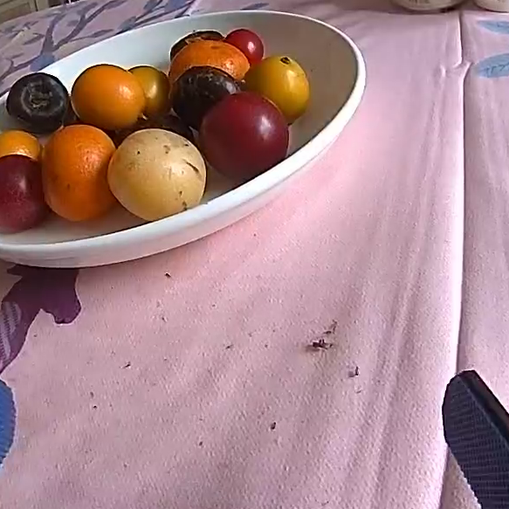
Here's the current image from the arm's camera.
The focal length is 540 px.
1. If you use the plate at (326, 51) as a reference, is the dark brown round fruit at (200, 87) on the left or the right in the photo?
left
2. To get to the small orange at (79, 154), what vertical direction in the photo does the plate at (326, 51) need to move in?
down
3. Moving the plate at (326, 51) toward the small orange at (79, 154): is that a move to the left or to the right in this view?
left
